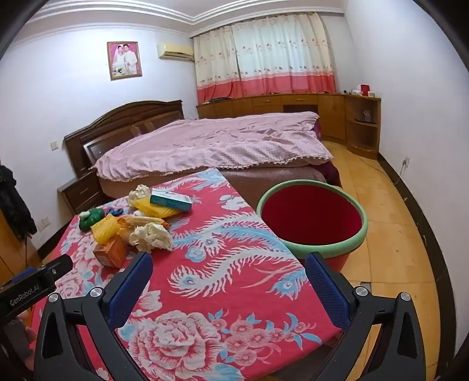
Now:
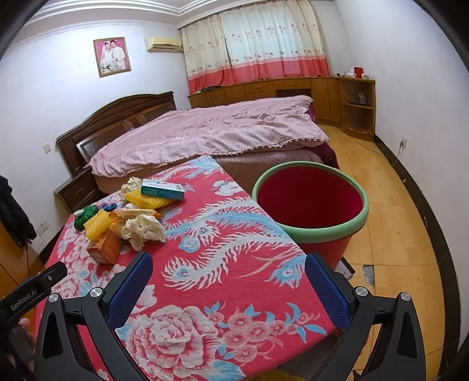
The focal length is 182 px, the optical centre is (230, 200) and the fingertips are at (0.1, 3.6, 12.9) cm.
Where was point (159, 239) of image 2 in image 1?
[166, 247]
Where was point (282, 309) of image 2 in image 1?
[281, 318]
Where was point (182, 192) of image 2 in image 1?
[189, 203]
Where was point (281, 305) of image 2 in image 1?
[280, 314]
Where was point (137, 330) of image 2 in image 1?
[141, 332]
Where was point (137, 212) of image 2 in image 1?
[146, 220]
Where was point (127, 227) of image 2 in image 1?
[135, 234]
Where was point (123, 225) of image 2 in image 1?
[131, 231]
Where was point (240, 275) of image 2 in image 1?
[244, 286]
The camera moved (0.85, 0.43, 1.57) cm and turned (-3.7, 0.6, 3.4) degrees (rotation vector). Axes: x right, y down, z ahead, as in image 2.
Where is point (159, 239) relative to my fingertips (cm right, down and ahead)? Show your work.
Match in image 1: (166, 247)
Lens distortion: small
With the camera's turn undone = (166, 247) rotated by (3.7, -0.6, -3.4) degrees = (167, 239)
Shift in x = 167 − 159 = 8 px, too small to triangulate
Depth by eye ≈ 26.7 cm
Right of the camera ≈ -11.3 cm
Down from the camera ≈ 6.1 cm
From the fingertips = (right, down, depth) − fingertips = (-11.3, 6.1, 26.7) − (0.1, 3.6, 12.9) = (-11.4, 2.5, 13.8) cm
Between the fingers? no
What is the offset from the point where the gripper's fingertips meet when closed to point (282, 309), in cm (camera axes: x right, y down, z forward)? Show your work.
Match in image 1: (281, 318)
Lens distortion: too large to triangulate
Depth by eye ≈ 15.4 cm
Right of the camera ≈ 5.3 cm
Down from the camera ≈ 10.9 cm
From the fingertips = (right, down, depth) − fingertips = (5.3, 10.9, 15.4) − (0.1, 3.6, 12.9) = (5.2, 7.3, 2.5) cm
Between the fingers? no
